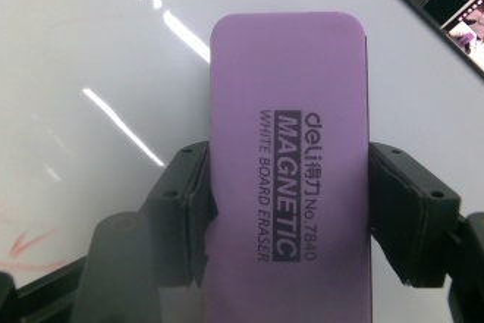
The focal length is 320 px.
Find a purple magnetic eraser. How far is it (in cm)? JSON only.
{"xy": [288, 237], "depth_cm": 8.6}
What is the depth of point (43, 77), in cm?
12.4
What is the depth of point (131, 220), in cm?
6.5
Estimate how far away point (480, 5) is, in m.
1.179
